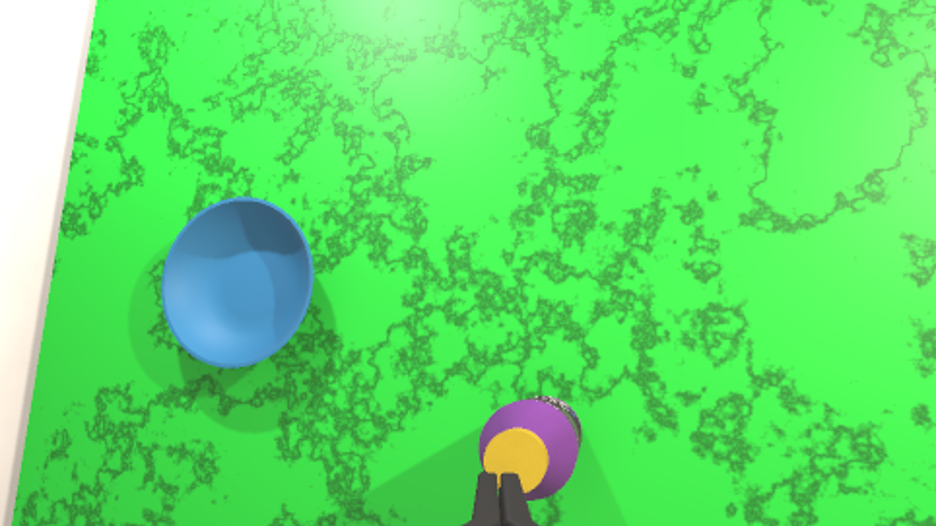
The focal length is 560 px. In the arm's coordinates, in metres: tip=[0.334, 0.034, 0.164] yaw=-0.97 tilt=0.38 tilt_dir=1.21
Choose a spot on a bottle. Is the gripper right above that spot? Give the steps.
Bottle: pixel (529, 447)
Spot straight below the gripper: (531, 454)
Error right in the image ≈ -0.001 m
Error up in the image ≈ 0.003 m
Image right, in the arm's axes = (cos(yaw), sin(yaw)) = (cos(-0.97), sin(-0.97)) = (0.565, -0.825)
Image up, in the arm's axes = (-sin(yaw), cos(yaw)) = (0.825, 0.565)
Move = error right × image right + error up × image up = -0.001 × (0.565, -0.825) + 0.003 × (0.825, 0.565) = (0.002, 0.003) m
Target = tip + move = (0.334, 0.034) + (0.002, 0.003) = (0.336, 0.037) m
Length of the move = √(0.002² + 0.003²) = 0.004 m
Lined up (within 0.02 m)? 0.004 < 0.02, so yes
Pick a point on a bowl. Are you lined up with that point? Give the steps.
Bowl: pixel (237, 282)
Spot straight below the gripper: (531, 454)
Error right in the image ≈ -0.277 m
Error up in the image ≈ 0.111 m
Image right, in the arm's axes = (cos(yaw), sin(yaw)) = (cos(-0.97), sin(-0.97)) = (0.565, -0.825)
Image up, in the arm's axes = (-sin(yaw), cos(yaw)) = (0.825, 0.565)
Move = error right × image right + error up × image up = -0.277 × (0.565, -0.825) + 0.111 × (0.825, 0.565) = (-0.065, 0.291) m
Target = tip + move = (0.334, 0.034) + (-0.065, 0.291) = (0.269, 0.325) m
Length of the move = √((-0.065)² + 0.291²) = 0.298 m
Lined up (within 0.02 m)? 0.298 ≥ 0.02, so no
